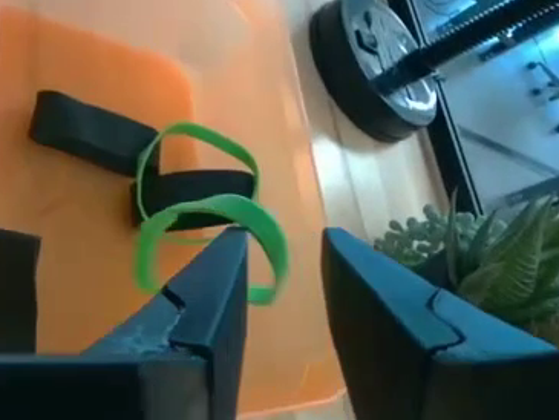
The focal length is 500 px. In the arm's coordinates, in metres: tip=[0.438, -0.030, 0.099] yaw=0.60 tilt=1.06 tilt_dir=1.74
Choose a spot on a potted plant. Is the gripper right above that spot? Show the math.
Potted plant: pixel (498, 262)
Where the gripper would land: (94, 345)
Gap right in the picture ≈ 0.158 m
Gap up in the picture ≈ 0.046 m
Picture right, in the arm's axes = (cos(yaw), sin(yaw)) = (cos(0.60), sin(0.60)) = (0.825, 0.565)
Picture up, in the arm's axes = (-sin(yaw), cos(yaw)) = (-0.565, 0.825)
Move = gap right · picture right + gap up · picture up = 0.158 · (0.825, 0.565) + 0.046 · (-0.565, 0.825) = (0.104, 0.127) m
Goal = tip + move = (0.438, -0.030) + (0.104, 0.127) = (0.542, 0.097) m
Length of the move = √(0.104² + 0.127²) = 0.164 m
Lined up (within 0.02 m)? 0.164 ≥ 0.02, so no
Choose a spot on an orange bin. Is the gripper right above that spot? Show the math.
Orange bin: pixel (130, 20)
Where the gripper would land: (94, 345)
Gap right in the picture ≈ -0.015 m (measured in the arm's xy plane; from this camera angle, the point appears right of the landing spot)
Gap up in the picture ≈ 0.148 m
Picture right, in the arm's axes = (cos(yaw), sin(yaw)) = (cos(0.60), sin(0.60)) = (0.825, 0.565)
Picture up, in the arm's axes = (-sin(yaw), cos(yaw)) = (-0.565, 0.825)
Move = gap right · picture right + gap up · picture up = -0.015 · (0.825, 0.565) + 0.148 · (-0.565, 0.825) = (-0.096, 0.114) m
Goal = tip + move = (0.438, -0.030) + (-0.096, 0.114) = (0.342, 0.084) m
Length of the move = √((-0.096)² + 0.114²) = 0.149 m
Lined up (within 0.02 m)? 0.149 ≥ 0.02, so no
